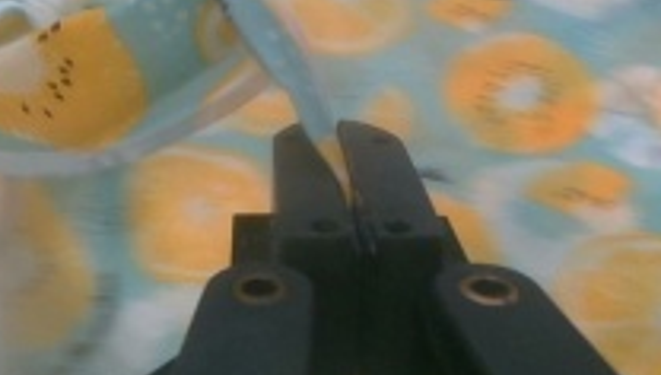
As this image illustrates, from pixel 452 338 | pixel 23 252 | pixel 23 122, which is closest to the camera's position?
pixel 452 338

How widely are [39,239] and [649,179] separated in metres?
0.181

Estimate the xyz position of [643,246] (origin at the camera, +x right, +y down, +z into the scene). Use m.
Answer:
(0.084, 0.016, 0.197)

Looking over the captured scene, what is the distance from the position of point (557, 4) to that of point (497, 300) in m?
0.196

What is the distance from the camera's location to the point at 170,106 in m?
0.170

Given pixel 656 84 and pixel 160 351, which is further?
pixel 656 84

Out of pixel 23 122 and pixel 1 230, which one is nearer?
pixel 23 122

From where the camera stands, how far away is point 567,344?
6.6 centimetres

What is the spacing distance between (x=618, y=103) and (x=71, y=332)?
0.584 ft

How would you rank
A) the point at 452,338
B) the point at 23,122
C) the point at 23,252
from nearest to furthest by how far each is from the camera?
the point at 452,338, the point at 23,122, the point at 23,252

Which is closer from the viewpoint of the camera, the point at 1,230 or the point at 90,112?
the point at 90,112

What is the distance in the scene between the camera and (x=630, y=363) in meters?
0.179

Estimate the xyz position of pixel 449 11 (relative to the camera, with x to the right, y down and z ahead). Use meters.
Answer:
(0.041, -0.062, 0.243)

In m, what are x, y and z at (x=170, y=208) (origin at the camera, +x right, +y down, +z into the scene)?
(-0.048, 0.006, 0.202)

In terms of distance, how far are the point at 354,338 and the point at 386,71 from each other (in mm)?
161

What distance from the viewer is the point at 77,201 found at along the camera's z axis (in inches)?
8.10

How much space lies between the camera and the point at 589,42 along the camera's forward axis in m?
0.235

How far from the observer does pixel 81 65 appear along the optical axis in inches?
6.50

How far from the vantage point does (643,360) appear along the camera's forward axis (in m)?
0.180

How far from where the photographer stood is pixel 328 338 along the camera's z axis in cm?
8.1

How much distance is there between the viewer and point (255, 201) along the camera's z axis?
0.203m

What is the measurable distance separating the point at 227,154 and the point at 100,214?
0.042 metres

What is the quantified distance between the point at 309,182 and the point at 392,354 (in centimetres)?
2.5
